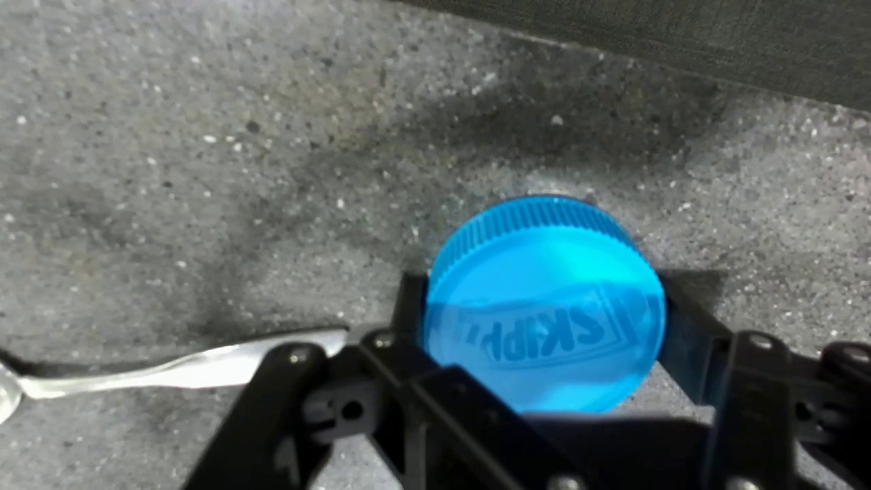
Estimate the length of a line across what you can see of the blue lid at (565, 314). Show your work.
Real size ~ 6.9 cm
Opposite edges: (447, 241), (650, 368)
Apparent size = sqrt((650 - 447)**2 + (368 - 241)**2) = 239 px
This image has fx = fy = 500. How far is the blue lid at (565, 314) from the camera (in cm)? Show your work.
Distance from the camera = focal length * real size / apparent size = 500 * 6.9 / 239 = 14.4 cm
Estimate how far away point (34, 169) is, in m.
0.14
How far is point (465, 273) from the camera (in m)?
0.14
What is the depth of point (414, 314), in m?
0.14
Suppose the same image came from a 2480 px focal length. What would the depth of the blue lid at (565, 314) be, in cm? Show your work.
Distance from the camera = focal length * real size / apparent size = 2480 * 6.9 / 239 = 71.6 cm
